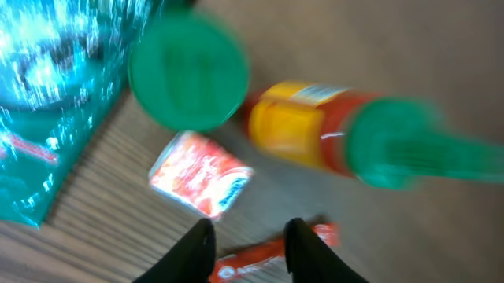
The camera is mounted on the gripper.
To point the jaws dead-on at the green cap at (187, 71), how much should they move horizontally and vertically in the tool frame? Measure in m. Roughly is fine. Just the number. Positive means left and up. [0.04, 0.05]
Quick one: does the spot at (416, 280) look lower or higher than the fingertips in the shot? lower
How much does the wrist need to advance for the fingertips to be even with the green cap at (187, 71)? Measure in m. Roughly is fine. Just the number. 0.07
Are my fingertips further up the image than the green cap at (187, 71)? no
